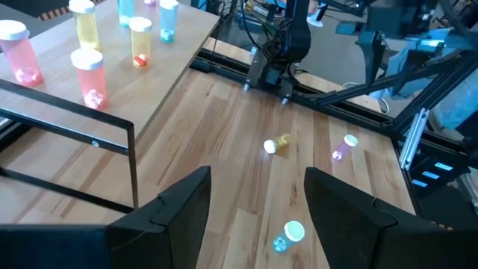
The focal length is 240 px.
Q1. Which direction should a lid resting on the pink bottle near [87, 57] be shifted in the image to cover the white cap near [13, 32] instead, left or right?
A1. left

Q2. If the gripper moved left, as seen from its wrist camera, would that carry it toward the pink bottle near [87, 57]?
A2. yes

